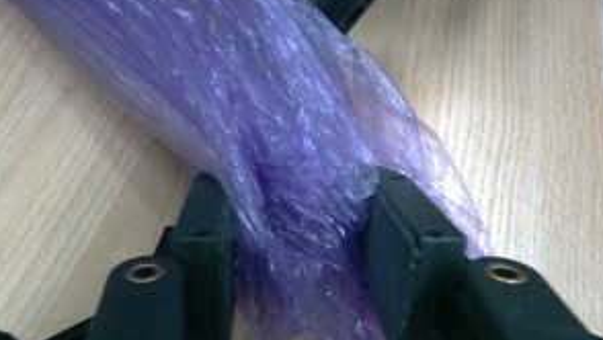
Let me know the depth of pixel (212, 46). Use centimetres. 9.4 cm
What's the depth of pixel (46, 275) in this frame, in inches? 4.0 in
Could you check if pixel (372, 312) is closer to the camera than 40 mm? Nope
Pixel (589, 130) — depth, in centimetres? 13.7 cm
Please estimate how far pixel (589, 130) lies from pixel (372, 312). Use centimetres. 9.4 cm
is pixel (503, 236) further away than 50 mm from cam Yep
